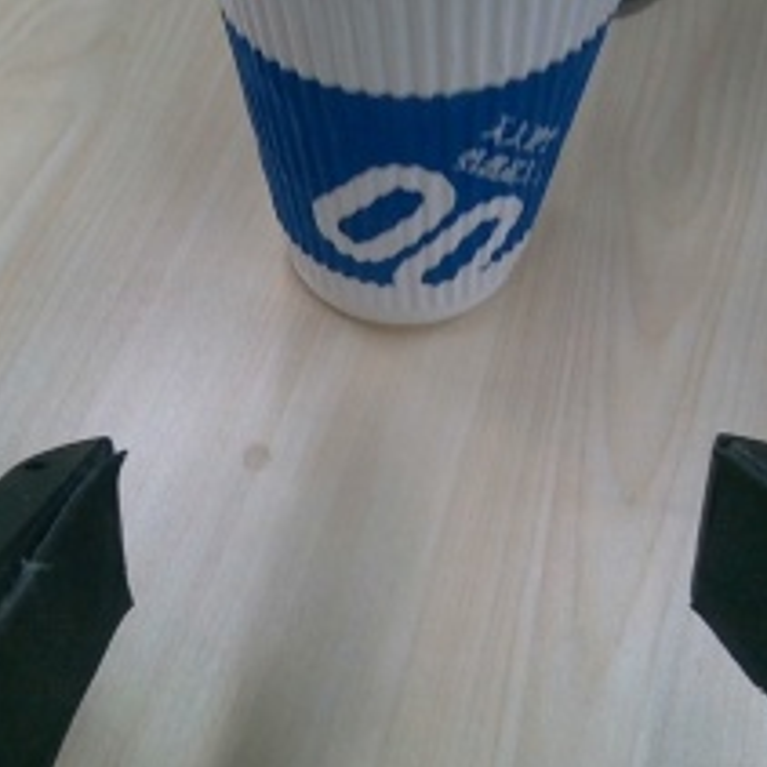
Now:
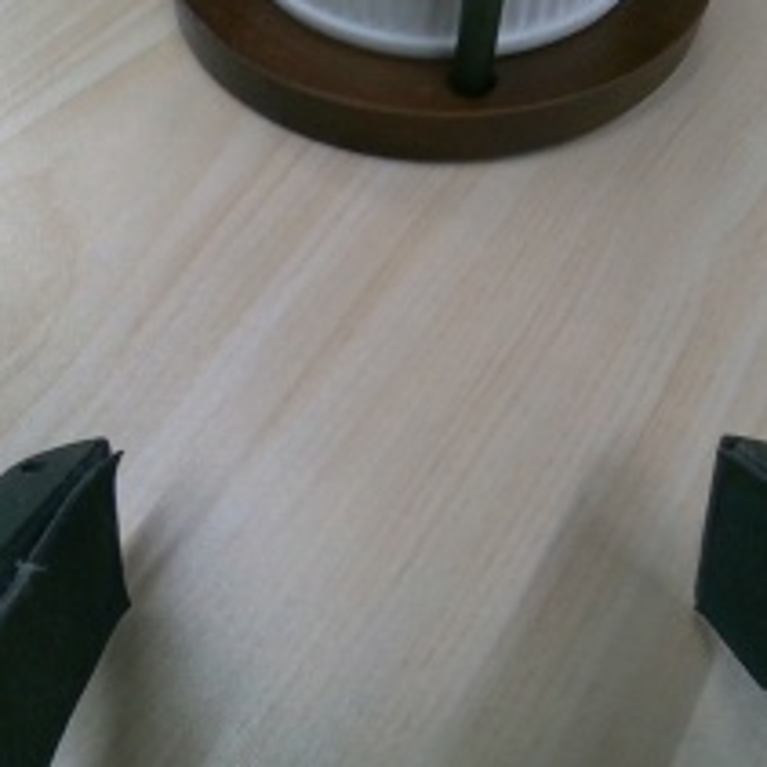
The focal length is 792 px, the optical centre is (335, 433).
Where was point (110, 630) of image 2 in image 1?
on the gripper
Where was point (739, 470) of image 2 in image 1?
on the gripper
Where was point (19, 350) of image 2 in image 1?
out of view
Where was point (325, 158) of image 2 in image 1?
out of view
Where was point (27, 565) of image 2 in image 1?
on the gripper
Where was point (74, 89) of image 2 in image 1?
out of view
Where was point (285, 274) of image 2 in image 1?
out of view
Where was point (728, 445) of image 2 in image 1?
on the gripper
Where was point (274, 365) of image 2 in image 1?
out of view
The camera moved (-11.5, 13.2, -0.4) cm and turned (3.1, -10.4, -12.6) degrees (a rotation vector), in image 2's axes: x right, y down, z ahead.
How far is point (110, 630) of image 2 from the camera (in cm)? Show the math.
Same point in image 1: it moves with the camera, so can't triangulate
Depth by eye ≈ 10.3 cm
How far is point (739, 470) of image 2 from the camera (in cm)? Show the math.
Same point in image 1: it moves with the camera, so can't triangulate
Depth by eye ≈ 8.4 cm
